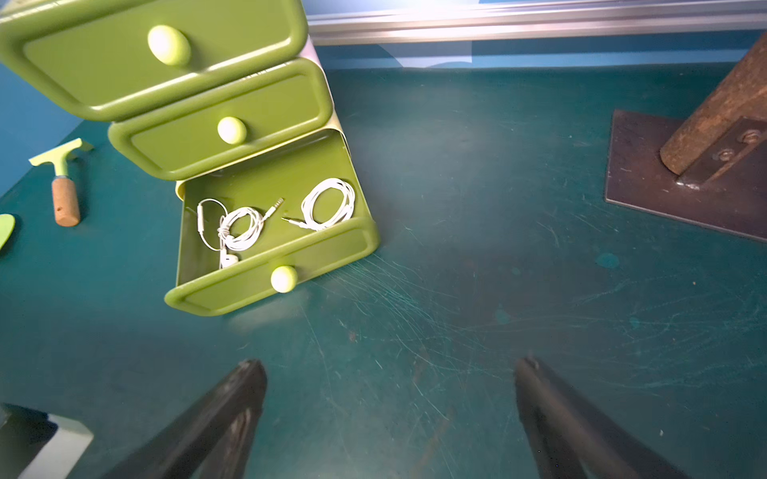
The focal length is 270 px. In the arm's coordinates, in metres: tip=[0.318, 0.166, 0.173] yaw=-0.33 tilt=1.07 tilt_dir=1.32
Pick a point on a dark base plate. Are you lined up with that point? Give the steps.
Dark base plate: pixel (645, 182)
Going straight down, the gripper lands at: (410, 407)
Offset right in the image ~ 0.276 m
Offset up in the image ~ 0.201 m
Image right, in the arm's axes = (cos(yaw), sin(yaw)) = (cos(-0.33), sin(-0.33)) = (0.946, -0.324)
Image up, in the arm's axes = (-sin(yaw), cos(yaw)) = (0.324, 0.946)
Move = offset right * image right + offset up * image up = 0.276 * (0.946, -0.324) + 0.201 * (0.324, 0.946) = (0.326, 0.101) m
Goal = tip + move = (0.318, 0.166) + (0.326, 0.101) = (0.644, 0.267) m
Length of the move = sqrt(0.326**2 + 0.101**2) = 0.341 m
Lined up (within 0.02 m)? 0.341 >= 0.02, so no
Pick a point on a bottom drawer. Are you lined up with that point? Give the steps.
Bottom drawer: pixel (283, 173)
Going straight down, the gripper lands at: (410, 407)
Offset right in the image ~ -0.160 m
Offset up in the image ~ 0.256 m
Image right, in the arm's axes = (cos(yaw), sin(yaw)) = (cos(-0.33), sin(-0.33)) = (0.946, -0.324)
Image up, in the arm's axes = (-sin(yaw), cos(yaw)) = (0.324, 0.946)
Move = offset right * image right + offset up * image up = -0.160 * (0.946, -0.324) + 0.256 * (0.324, 0.946) = (-0.068, 0.294) m
Goal = tip + move = (0.318, 0.166) + (-0.068, 0.294) = (0.250, 0.460) m
Length of the move = sqrt((-0.068)**2 + 0.294**2) = 0.302 m
Lined up (within 0.02 m)? 0.302 >= 0.02, so no
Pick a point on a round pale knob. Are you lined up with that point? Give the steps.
Round pale knob: pixel (169, 44)
Going straight down, the gripper lands at: (410, 407)
Offset right in the image ~ -0.147 m
Offset up in the image ~ 0.193 m
Image right, in the arm's axes = (cos(yaw), sin(yaw)) = (cos(-0.33), sin(-0.33)) = (0.946, -0.324)
Image up, in the arm's axes = (-sin(yaw), cos(yaw)) = (0.324, 0.946)
Move = offset right * image right + offset up * image up = -0.147 * (0.946, -0.324) + 0.193 * (0.324, 0.946) = (-0.077, 0.230) m
Goal = tip + move = (0.318, 0.166) + (-0.077, 0.230) = (0.241, 0.396) m
Length of the move = sqrt((-0.077)**2 + 0.230**2) = 0.243 m
Lined up (within 0.02 m)? 0.243 >= 0.02, so no
